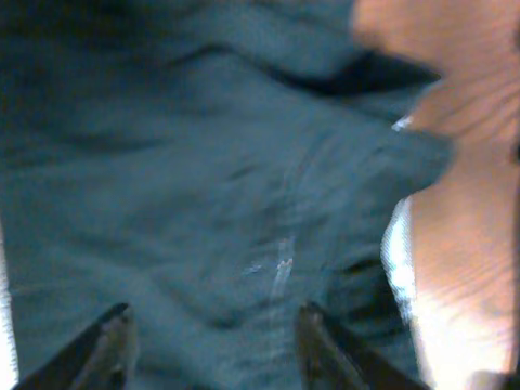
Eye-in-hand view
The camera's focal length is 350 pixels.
Input: What forward advance puts the fingertips level with the garment located at (208, 169)?
Output: 5.6 in
